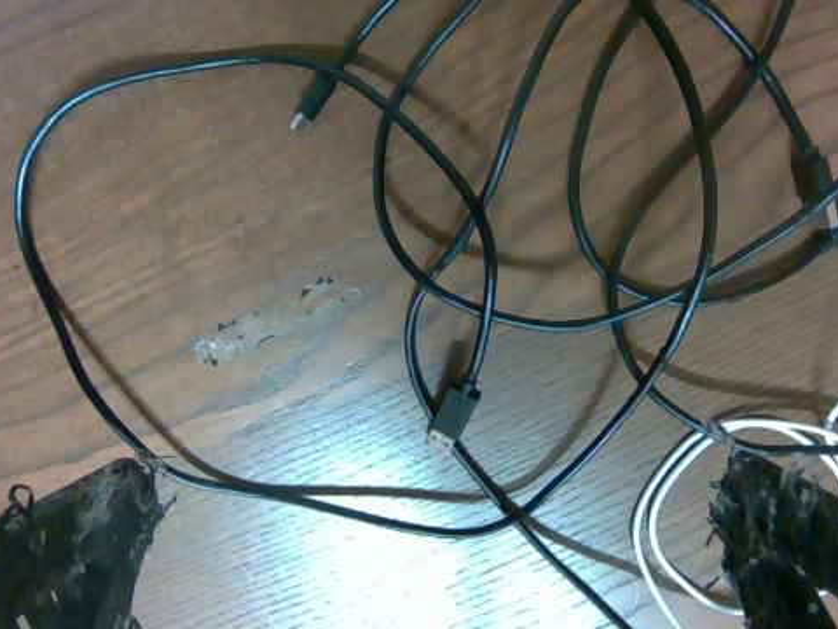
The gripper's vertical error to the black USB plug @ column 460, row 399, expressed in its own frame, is 0.069 m down.
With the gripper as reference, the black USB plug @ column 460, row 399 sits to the right.
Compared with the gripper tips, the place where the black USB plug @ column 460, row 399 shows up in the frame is higher.
